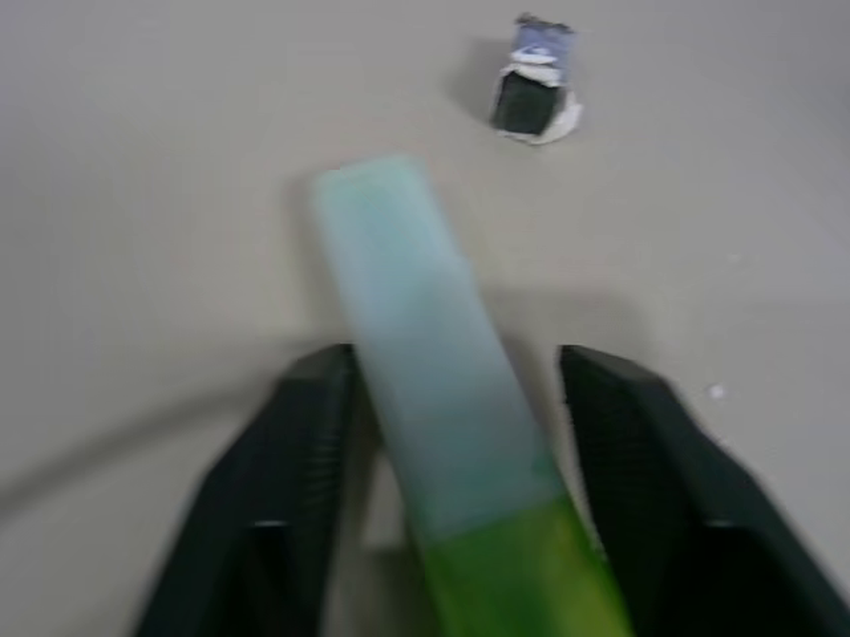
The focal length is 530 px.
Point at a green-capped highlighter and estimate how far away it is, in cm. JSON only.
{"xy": [514, 569], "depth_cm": 8.0}
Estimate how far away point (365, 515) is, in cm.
9.3
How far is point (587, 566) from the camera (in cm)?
8.0
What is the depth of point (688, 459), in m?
0.067
